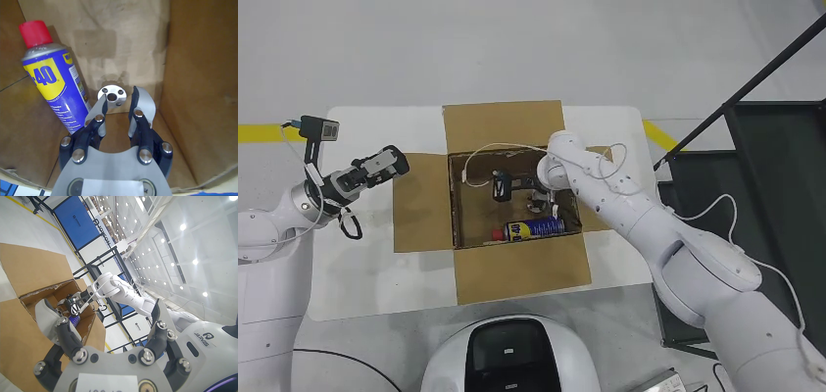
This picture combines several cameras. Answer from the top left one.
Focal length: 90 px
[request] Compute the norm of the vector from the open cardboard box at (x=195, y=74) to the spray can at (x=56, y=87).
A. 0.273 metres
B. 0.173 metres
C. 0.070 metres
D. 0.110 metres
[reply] B
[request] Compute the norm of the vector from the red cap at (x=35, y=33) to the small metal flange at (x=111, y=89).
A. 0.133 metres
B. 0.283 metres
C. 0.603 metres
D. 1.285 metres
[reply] A
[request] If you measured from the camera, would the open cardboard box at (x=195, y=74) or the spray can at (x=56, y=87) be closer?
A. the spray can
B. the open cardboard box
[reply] B
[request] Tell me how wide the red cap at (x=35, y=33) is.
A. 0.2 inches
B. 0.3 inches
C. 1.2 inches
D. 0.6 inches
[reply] C
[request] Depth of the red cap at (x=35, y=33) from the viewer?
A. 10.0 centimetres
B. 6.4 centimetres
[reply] A
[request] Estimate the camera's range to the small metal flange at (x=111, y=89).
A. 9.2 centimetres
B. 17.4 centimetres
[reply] B
